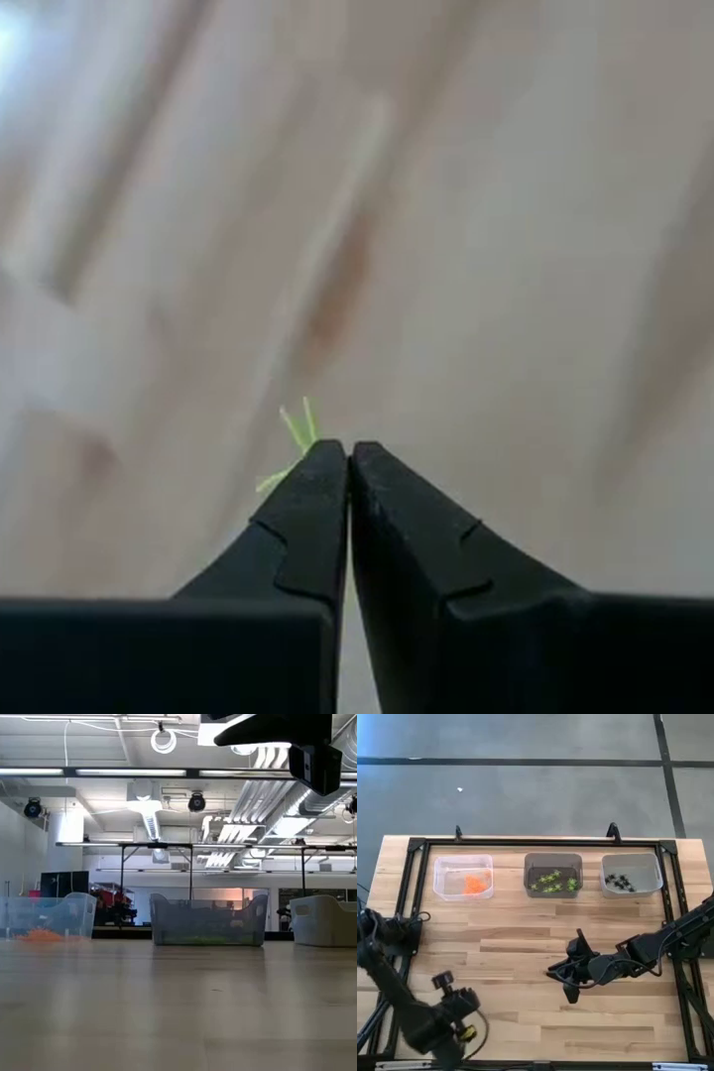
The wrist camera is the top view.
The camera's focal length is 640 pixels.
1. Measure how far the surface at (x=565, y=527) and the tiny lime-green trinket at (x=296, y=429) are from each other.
about 9.0 centimeters
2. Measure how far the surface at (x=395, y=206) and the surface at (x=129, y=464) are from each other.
about 13.3 centimeters
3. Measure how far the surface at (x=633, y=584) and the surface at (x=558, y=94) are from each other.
about 15.3 centimeters
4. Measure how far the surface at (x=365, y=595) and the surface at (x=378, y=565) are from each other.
about 0.9 centimeters
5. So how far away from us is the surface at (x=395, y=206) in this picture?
about 22.2 centimeters
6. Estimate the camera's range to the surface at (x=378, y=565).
about 8.2 centimeters
